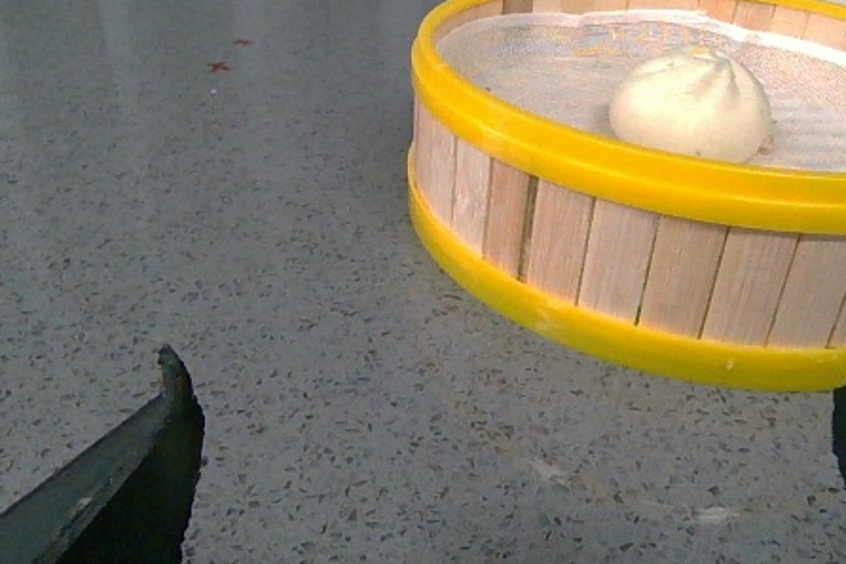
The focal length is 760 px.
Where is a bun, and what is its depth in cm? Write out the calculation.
Pixel: (691, 103)
Edges: (618, 89), (771, 114)
Size in the image = sqrt((771 - 618)^2 + (114 - 89)^2) = 155 px
Real size: about 5.5 cm
Depth = focal length * real size / size in the image = 760 * 5.5 / 155 = 27.0 cm
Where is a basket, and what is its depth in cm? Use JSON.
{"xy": [729, 268], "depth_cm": 19.9}
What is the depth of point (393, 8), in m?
0.569
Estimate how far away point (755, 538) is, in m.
0.173
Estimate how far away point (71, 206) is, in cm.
28.8
